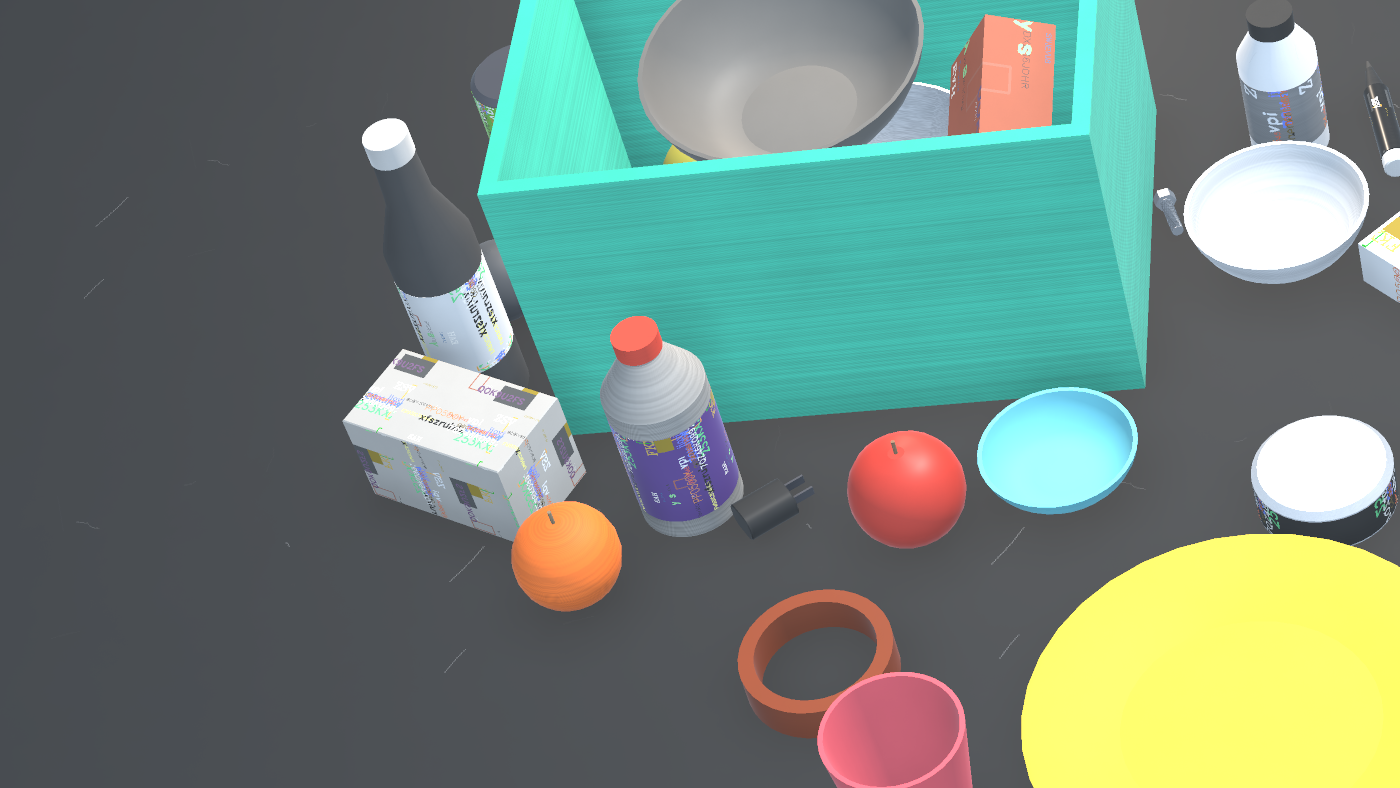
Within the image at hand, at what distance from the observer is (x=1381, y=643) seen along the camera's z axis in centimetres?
209.2

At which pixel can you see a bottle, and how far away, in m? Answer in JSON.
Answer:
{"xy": [439, 264], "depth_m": 2.315}

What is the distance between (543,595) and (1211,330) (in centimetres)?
45.9

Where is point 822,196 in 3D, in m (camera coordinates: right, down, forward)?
(0.074, -0.120, 2.196)

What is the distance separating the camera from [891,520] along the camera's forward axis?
2200 millimetres

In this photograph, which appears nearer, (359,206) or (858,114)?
(858,114)

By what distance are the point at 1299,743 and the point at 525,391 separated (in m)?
0.556

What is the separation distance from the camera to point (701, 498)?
7.450 ft

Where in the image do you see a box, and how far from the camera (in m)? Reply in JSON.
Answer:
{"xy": [463, 444], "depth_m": 2.294}

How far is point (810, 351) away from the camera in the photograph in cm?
229.7

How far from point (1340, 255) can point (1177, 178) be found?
0.522 ft

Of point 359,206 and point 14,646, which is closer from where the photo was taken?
point 14,646

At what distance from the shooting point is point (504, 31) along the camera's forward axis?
8.832ft

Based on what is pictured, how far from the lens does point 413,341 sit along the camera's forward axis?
248.1cm

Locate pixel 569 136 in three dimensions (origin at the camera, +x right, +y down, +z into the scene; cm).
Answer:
(-8.6, -17.1, 239.7)

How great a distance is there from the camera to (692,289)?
226.8cm

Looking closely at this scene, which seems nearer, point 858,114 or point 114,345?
point 858,114

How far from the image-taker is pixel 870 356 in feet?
7.526

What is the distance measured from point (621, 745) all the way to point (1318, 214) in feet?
1.901
